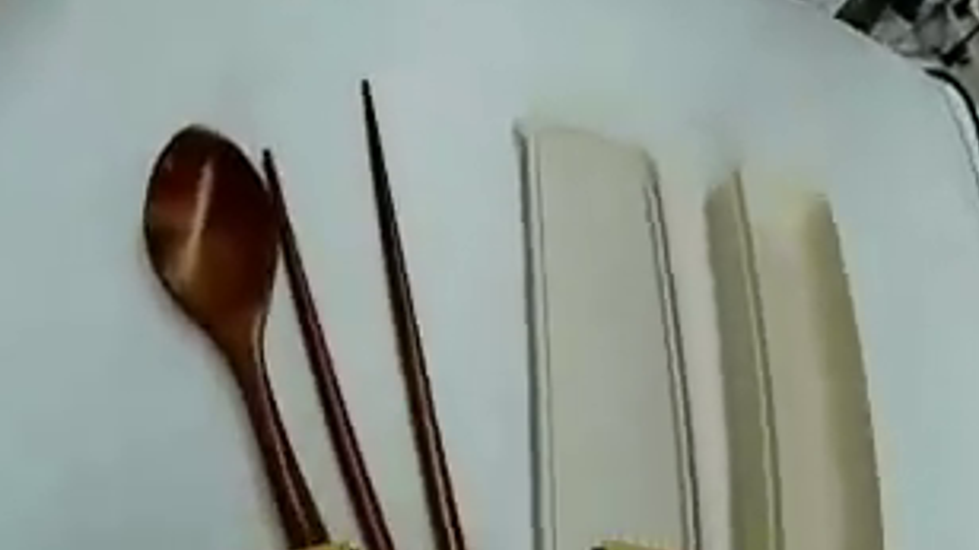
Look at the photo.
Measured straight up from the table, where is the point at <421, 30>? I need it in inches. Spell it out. zero inches
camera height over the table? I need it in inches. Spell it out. seven inches
